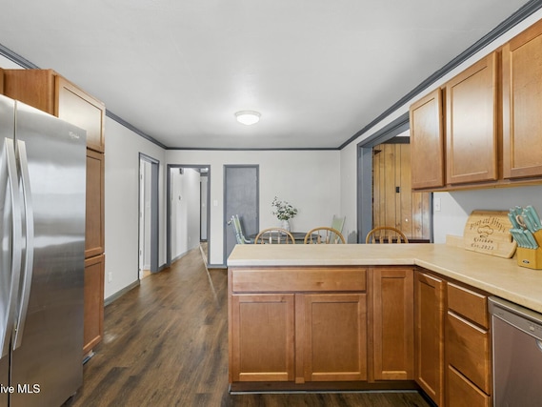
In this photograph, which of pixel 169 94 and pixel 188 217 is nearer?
pixel 169 94

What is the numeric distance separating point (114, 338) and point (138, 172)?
2.54 meters

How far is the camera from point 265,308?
1.88 metres

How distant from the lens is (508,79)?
5.16ft

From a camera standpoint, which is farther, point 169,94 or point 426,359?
point 169,94

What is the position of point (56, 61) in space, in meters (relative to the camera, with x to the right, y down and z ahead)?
(-1.70, -1.12, 2.26)

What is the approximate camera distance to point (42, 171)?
4.89ft

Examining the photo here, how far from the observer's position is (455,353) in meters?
1.54

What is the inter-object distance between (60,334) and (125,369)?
2.40ft

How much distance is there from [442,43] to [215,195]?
4.37 m

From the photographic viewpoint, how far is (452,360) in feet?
5.13

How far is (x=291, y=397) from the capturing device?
6.28 feet

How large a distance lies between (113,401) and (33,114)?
174cm

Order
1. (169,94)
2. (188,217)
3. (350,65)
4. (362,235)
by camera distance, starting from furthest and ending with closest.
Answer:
1. (188,217)
2. (362,235)
3. (169,94)
4. (350,65)

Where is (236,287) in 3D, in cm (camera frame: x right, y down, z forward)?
(-22, 53, 186)

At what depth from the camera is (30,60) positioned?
2240 millimetres

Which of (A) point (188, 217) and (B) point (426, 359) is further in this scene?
(A) point (188, 217)

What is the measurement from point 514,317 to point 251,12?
6.49 feet

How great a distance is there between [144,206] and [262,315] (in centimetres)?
407

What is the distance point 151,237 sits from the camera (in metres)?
5.15

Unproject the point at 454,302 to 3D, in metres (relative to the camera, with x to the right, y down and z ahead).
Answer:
(0.94, 0.51, 1.55)

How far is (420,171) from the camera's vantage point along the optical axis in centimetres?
232

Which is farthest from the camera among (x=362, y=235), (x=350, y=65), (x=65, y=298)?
(x=362, y=235)
